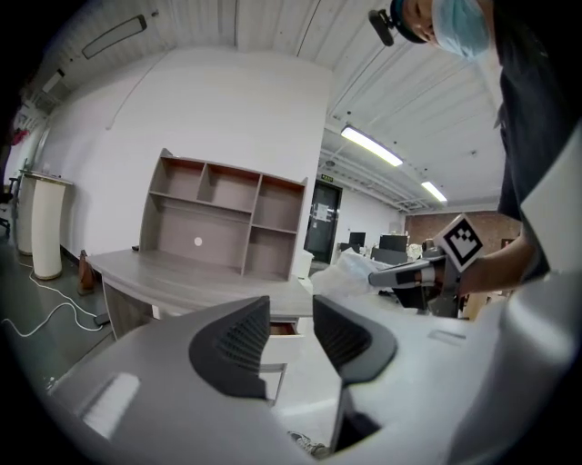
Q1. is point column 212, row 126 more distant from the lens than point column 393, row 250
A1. no

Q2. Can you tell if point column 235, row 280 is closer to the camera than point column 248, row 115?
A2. yes

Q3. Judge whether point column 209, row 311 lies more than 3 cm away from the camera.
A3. yes

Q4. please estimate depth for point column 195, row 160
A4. approx. 59 cm

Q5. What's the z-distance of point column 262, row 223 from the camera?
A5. approx. 80 cm

